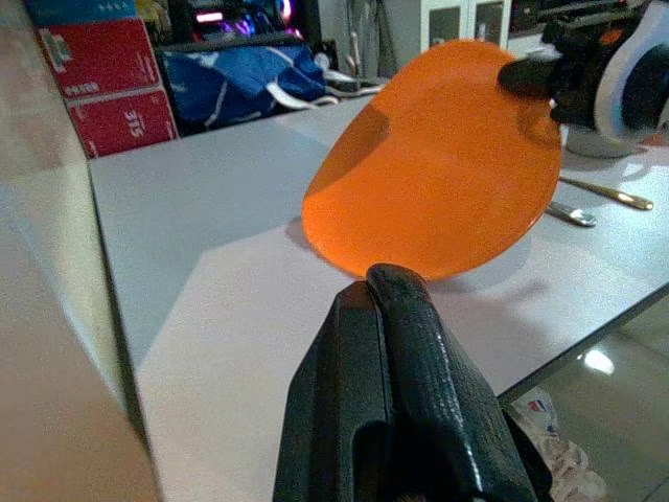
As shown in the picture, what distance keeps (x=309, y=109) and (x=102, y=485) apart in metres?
0.777

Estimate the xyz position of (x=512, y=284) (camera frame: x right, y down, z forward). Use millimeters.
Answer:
(133, 29, 322)

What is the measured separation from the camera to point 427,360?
0.064m

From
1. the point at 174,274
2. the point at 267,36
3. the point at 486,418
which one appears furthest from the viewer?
the point at 267,36

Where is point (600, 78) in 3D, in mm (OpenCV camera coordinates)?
(154, -99, 248)

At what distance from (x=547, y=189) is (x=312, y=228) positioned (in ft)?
0.678

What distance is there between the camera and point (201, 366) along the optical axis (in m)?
0.276

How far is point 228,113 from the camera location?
882 millimetres

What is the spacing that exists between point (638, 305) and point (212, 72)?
2.668 ft

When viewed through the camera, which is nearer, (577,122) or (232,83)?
(577,122)

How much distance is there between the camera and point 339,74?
103.6cm

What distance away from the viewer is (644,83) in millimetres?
234

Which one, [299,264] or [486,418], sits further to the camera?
[299,264]

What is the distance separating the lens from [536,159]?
0.297 metres

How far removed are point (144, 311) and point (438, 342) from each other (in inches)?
12.45

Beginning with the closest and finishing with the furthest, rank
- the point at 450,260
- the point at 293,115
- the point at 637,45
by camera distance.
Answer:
the point at 637,45 < the point at 450,260 < the point at 293,115

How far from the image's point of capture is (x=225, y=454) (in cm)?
22.1

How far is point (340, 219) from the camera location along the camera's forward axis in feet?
1.324

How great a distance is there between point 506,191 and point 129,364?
30.7cm

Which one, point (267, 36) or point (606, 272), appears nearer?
point (606, 272)

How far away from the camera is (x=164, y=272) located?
1.253 feet

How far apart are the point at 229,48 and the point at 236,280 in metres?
0.706

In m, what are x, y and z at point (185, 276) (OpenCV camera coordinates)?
(-0.134, 0.026, 0.372)
